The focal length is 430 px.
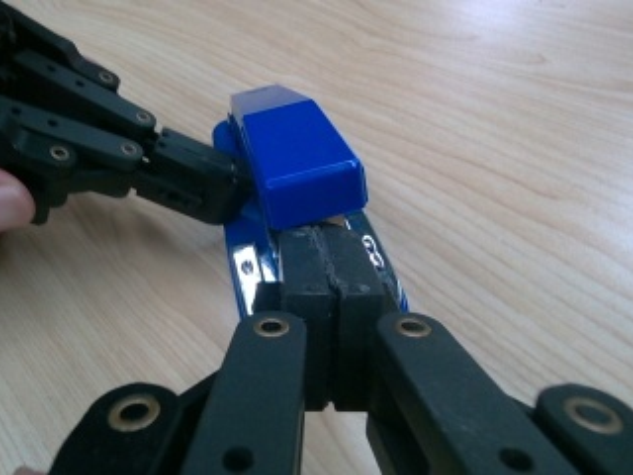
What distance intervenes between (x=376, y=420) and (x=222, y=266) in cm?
10.9

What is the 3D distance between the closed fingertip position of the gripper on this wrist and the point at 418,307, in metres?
0.061

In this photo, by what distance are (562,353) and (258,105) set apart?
0.450ft

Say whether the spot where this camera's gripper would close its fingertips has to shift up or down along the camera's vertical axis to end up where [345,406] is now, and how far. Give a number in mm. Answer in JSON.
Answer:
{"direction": "down", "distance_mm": 24}

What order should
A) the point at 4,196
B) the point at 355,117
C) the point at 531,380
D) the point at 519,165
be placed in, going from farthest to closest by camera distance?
the point at 355,117 → the point at 519,165 → the point at 531,380 → the point at 4,196

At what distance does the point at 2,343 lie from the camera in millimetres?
155

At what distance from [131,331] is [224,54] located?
19.4cm

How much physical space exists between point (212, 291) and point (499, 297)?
0.106 metres

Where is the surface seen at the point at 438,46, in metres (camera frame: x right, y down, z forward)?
(0.072, -0.113, 0.261)

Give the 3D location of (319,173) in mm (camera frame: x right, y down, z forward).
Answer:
(1, -16, 108)

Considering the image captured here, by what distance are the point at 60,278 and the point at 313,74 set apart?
17.5 centimetres

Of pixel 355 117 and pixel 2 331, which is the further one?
pixel 355 117

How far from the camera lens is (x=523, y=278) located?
6.42 inches

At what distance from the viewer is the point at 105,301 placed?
164 millimetres

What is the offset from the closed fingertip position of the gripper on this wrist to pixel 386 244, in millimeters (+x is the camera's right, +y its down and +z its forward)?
(28, -6, 63)

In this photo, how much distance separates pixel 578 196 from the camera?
0.185 meters

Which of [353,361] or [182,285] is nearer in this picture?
[353,361]

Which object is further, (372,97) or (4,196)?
(372,97)

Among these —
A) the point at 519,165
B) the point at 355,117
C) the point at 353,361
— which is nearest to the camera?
the point at 353,361

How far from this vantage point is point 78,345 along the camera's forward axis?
0.153 m

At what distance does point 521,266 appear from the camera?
0.546ft

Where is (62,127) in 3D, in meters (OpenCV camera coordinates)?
(-0.077, -0.033, 0.123)

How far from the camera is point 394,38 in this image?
0.271 meters

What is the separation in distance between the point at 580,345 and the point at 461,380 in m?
0.109

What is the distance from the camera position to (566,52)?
0.249 metres

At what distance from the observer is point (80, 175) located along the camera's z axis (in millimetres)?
127

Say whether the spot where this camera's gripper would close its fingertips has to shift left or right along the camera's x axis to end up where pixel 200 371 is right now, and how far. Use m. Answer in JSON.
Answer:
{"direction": "left", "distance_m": 0.040}
